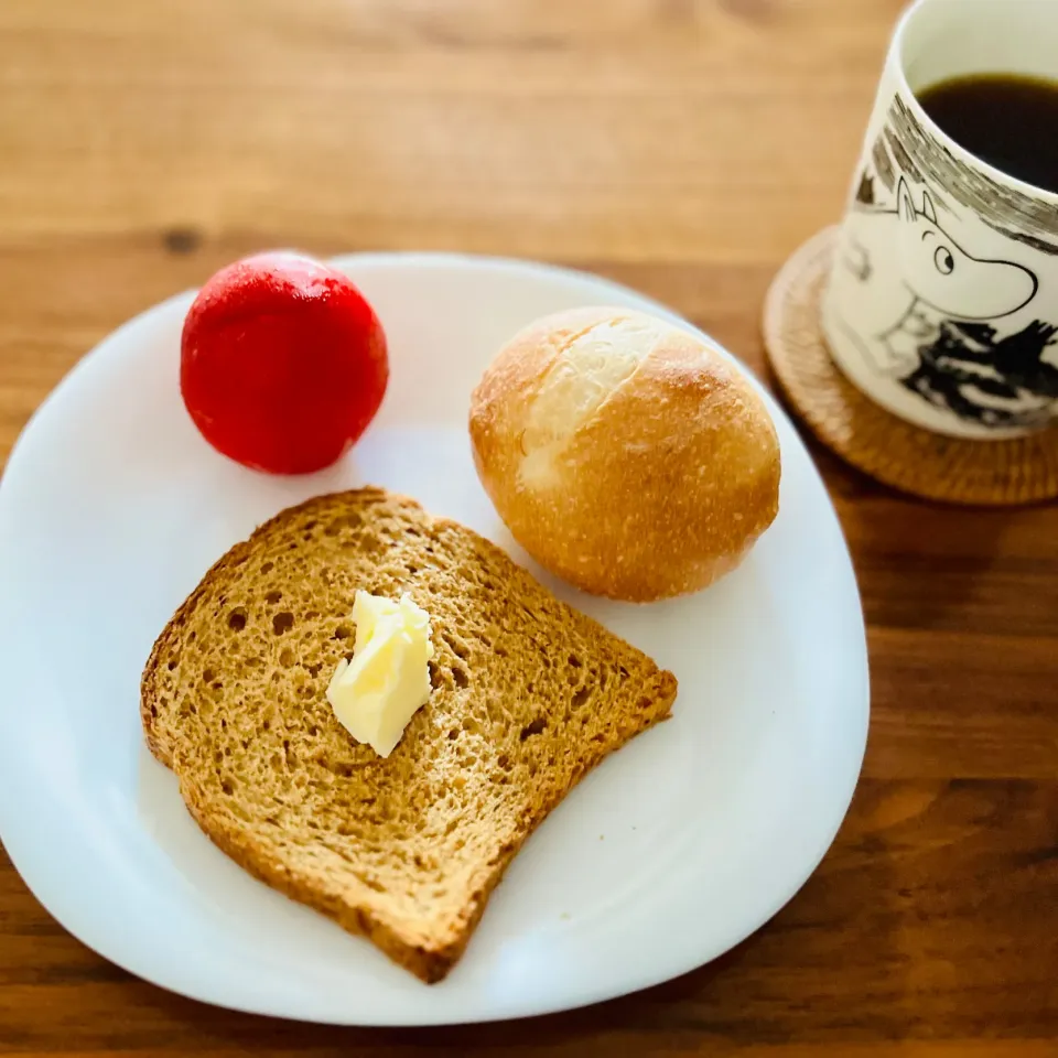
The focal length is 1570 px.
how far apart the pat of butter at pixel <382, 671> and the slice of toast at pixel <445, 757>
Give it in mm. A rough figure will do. 27
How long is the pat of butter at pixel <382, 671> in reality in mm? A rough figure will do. 36
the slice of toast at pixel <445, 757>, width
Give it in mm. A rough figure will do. 107
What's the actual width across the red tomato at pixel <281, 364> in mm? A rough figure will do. 54
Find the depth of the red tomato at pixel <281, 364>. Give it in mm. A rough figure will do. 398
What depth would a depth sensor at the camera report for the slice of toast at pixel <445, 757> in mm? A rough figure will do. 385
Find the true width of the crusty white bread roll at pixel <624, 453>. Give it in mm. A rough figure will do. 78
